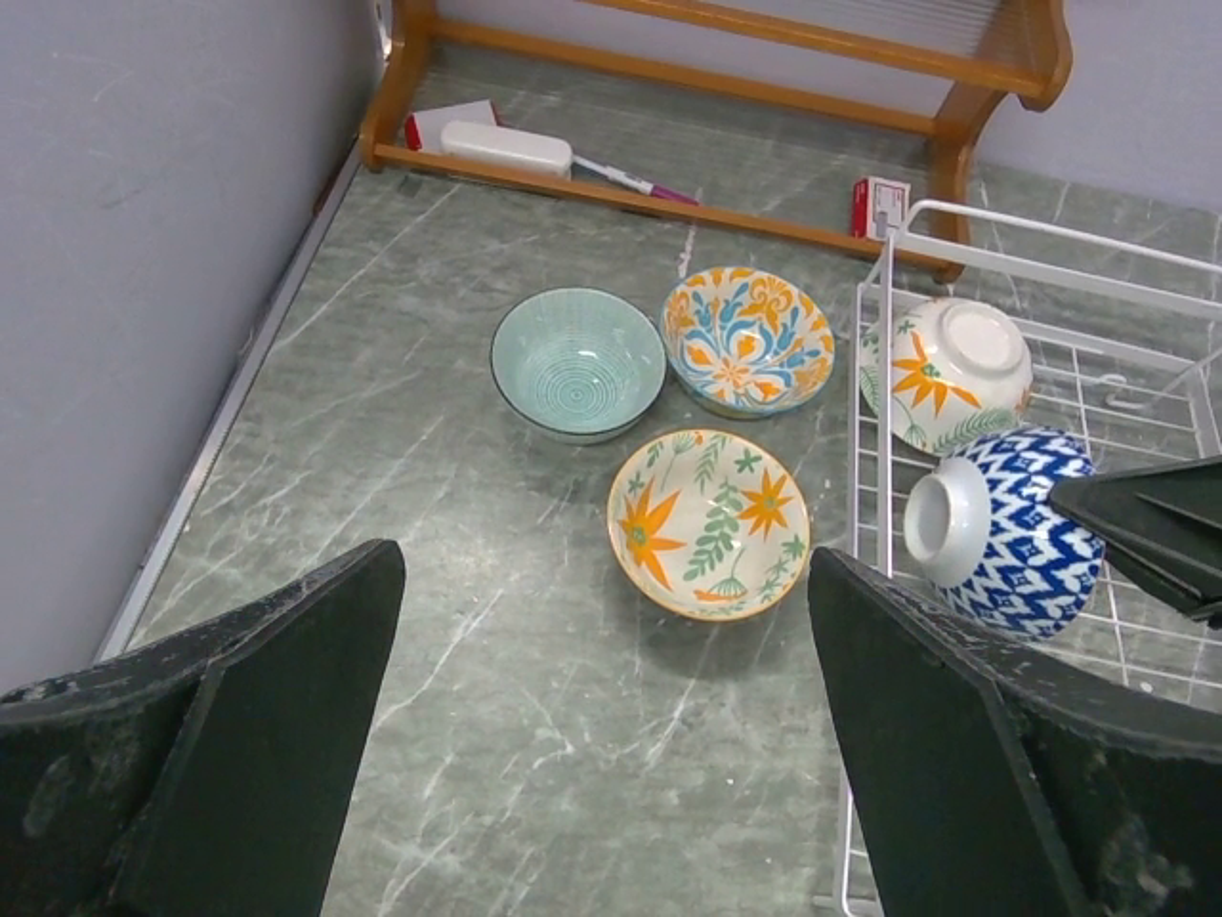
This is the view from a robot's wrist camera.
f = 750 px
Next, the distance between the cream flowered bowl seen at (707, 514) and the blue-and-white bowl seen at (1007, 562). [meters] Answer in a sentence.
The actual distance between the cream flowered bowl seen at (707, 514) and the blue-and-white bowl seen at (1007, 562) is close to 0.181 m.
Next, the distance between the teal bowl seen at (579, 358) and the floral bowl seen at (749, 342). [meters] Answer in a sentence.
The actual distance between the teal bowl seen at (579, 358) and the floral bowl seen at (749, 342) is close to 0.134 m.
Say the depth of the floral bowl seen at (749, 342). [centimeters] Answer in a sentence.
Seen from the camera, the floral bowl seen at (749, 342) lies at a depth of 55.3 cm.
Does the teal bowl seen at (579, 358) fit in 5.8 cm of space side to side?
no
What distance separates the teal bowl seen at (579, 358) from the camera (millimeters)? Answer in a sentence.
The teal bowl seen at (579, 358) sits 505 mm from the camera.
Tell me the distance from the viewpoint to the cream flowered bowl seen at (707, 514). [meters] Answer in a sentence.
The depth of the cream flowered bowl seen at (707, 514) is 0.486 m.
